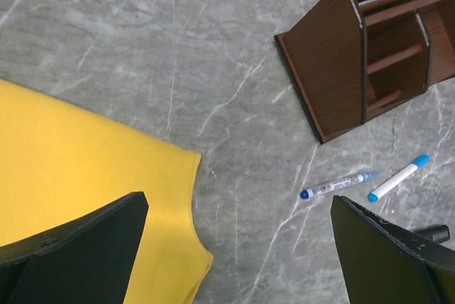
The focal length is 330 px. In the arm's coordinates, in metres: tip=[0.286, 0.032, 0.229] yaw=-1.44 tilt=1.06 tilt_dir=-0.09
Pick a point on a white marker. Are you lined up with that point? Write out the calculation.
White marker: at (422, 160)
Going straight down, the gripper lands at: (178, 204)
Gap right in the image ≈ 0.352 m
Gap up in the image ≈ 0.069 m
Image right, in the arm's axes = (cos(yaw), sin(yaw)) = (cos(-1.44), sin(-1.44)) = (0.130, -0.991)
Image up, in the arm's axes = (-sin(yaw), cos(yaw)) = (0.991, 0.130)
Move = gap right × image right + gap up × image up = 0.352 × (0.130, -0.991) + 0.069 × (0.991, 0.130) = (0.114, -0.340) m
Goal = tip + move = (0.286, 0.032) + (0.114, -0.340) = (0.400, -0.308) m
Length of the move = √(0.114² + (-0.340)²) = 0.359 m
Lined up (within 0.02 m)? 0.359 ≥ 0.02, so no
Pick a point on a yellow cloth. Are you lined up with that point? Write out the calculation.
Yellow cloth: at (61, 161)
Going straight down, the gripper lands at: (178, 204)
Gap right in the image ≈ -0.106 m
Gap up in the image ≈ 0.037 m
Image right, in the arm's axes = (cos(yaw), sin(yaw)) = (cos(-1.44), sin(-1.44)) = (0.130, -0.991)
Image up, in the arm's axes = (-sin(yaw), cos(yaw)) = (0.991, 0.130)
Move = gap right × image right + gap up × image up = -0.106 × (0.130, -0.991) + 0.037 × (0.991, 0.130) = (0.023, 0.110) m
Goal = tip + move = (0.286, 0.032) + (0.023, 0.110) = (0.309, 0.142) m
Length of the move = √(0.023² + 0.110²) = 0.112 m
Lined up (within 0.02 m)? 0.112 ≥ 0.02, so no
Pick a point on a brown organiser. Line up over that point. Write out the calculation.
Brown organiser: at (386, 36)
Going straight down, the gripper lands at: (178, 204)
Gap right in the image ≈ 0.229 m
Gap up in the image ≈ 0.201 m
Image right, in the arm's axes = (cos(yaw), sin(yaw)) = (cos(-1.44), sin(-1.44)) = (0.130, -0.991)
Image up, in the arm's axes = (-sin(yaw), cos(yaw)) = (0.991, 0.130)
Move = gap right × image right + gap up × image up = 0.229 × (0.130, -0.991) + 0.201 × (0.991, 0.130) = (0.229, -0.201) m
Goal = tip + move = (0.286, 0.032) + (0.229, -0.201) = (0.515, -0.169) m
Length of the move = √(0.229² + (-0.201)²) = 0.305 m
Already lined up (within 0.02 m)? 0.305 ≥ 0.02, so no
